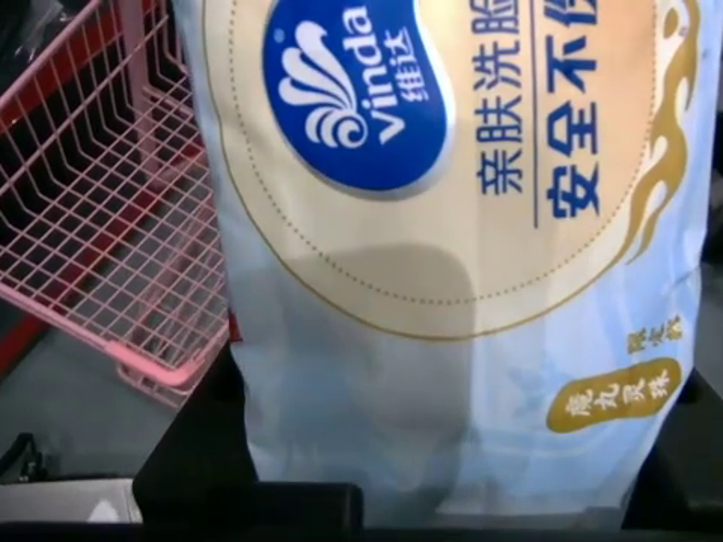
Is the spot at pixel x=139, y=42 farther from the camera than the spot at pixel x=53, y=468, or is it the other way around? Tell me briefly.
the spot at pixel x=53, y=468
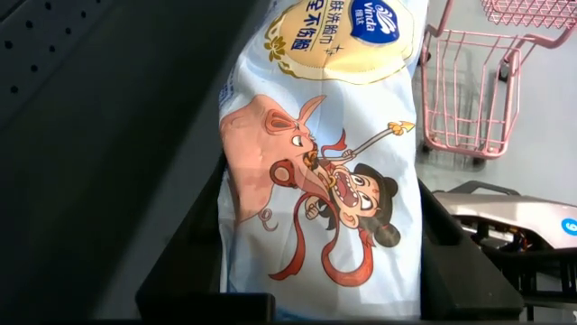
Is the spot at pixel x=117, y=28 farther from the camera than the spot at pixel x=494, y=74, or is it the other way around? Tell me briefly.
the spot at pixel x=494, y=74
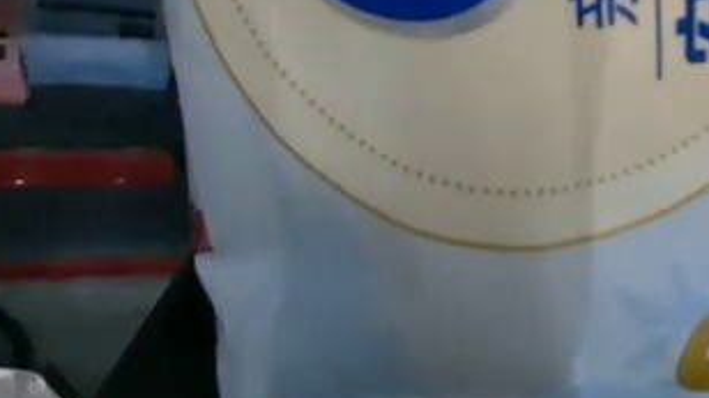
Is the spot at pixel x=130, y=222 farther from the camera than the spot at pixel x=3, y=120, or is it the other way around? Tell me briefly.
the spot at pixel x=130, y=222
